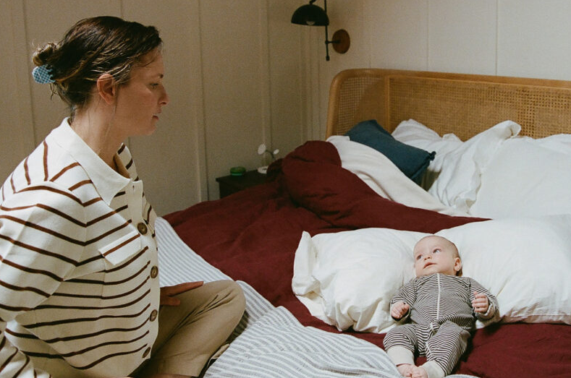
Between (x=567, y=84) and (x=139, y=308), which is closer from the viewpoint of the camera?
(x=139, y=308)

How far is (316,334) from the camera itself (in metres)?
1.51

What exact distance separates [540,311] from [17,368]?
1141 millimetres

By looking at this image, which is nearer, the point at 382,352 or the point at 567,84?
the point at 382,352

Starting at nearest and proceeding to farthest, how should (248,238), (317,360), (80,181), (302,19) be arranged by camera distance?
(80,181) → (317,360) → (248,238) → (302,19)

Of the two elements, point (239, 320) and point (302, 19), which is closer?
point (239, 320)

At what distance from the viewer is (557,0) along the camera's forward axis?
227 centimetres

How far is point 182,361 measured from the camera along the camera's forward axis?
1.38m

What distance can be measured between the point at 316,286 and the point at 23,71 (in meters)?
1.64

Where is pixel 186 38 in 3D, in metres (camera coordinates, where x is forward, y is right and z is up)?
(3.08, -0.48, 0.73)

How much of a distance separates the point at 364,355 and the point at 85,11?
205 centimetres

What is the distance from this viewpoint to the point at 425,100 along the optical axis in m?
2.77

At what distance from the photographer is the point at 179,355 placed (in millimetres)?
1394

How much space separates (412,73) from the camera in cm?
283

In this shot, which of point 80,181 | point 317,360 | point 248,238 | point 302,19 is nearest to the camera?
point 80,181

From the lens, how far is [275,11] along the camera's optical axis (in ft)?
11.1

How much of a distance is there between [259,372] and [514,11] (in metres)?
1.77

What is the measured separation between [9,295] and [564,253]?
1278 millimetres

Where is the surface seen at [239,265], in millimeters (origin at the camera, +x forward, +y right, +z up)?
(1909, -136, -230)

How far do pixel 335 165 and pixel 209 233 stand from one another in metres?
0.55

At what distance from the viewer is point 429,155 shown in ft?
8.00

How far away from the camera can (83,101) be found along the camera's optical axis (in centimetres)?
122

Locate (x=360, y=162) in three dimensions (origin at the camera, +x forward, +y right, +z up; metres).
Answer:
(2.42, 0.29, 0.10)
